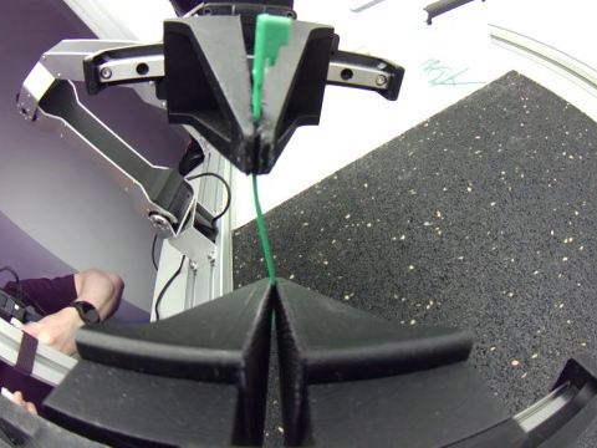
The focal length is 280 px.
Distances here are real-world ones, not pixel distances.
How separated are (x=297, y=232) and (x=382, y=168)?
0.493 feet

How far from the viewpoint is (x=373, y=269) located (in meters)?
0.304

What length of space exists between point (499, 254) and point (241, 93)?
27.9 cm

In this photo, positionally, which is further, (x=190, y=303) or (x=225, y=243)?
(x=225, y=243)

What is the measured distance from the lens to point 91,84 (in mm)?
97

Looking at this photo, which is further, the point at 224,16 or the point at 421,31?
the point at 421,31

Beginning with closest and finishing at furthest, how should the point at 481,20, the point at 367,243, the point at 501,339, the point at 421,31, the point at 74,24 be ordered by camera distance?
the point at 501,339 < the point at 367,243 < the point at 481,20 < the point at 421,31 < the point at 74,24

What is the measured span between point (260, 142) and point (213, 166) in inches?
24.64

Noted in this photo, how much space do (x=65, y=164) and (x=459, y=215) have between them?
169.6 cm

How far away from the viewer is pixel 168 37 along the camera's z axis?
85 mm

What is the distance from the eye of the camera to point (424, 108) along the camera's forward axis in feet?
1.376

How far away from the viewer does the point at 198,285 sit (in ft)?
1.342

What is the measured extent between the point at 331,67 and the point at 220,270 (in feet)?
1.117

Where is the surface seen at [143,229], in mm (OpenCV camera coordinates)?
(-966, 44, 1586)

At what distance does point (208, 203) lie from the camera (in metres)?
0.543

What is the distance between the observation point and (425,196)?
0.317m

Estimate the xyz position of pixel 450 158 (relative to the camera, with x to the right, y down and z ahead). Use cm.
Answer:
(20.0, -8.2, 32.4)

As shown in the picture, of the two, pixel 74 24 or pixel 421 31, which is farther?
pixel 74 24

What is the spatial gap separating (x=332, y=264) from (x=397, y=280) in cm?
8.5

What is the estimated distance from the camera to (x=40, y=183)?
0.953m

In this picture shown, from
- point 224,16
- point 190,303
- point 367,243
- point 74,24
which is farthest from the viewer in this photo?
point 74,24

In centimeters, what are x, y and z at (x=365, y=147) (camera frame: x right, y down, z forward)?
(11.1, -12.4, 44.4)

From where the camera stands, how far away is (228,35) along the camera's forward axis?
79 millimetres
